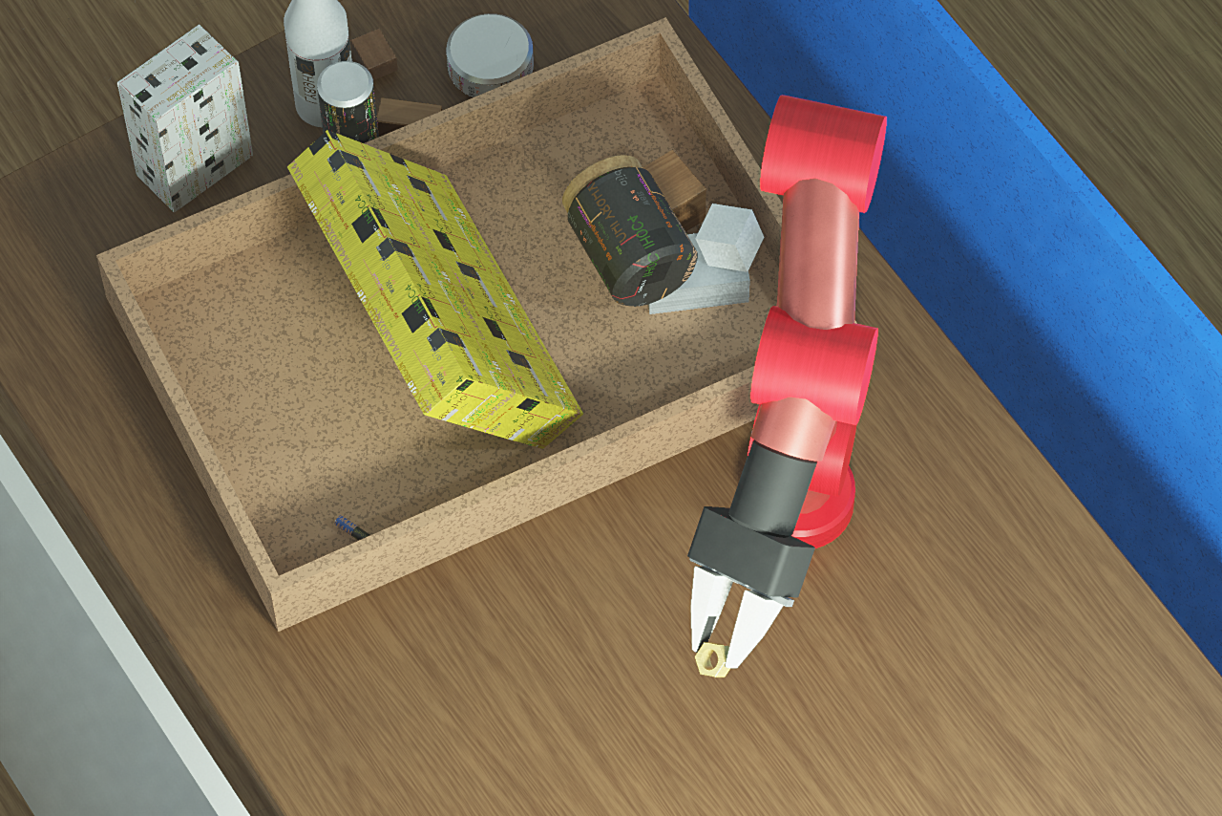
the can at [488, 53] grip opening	0.09 m
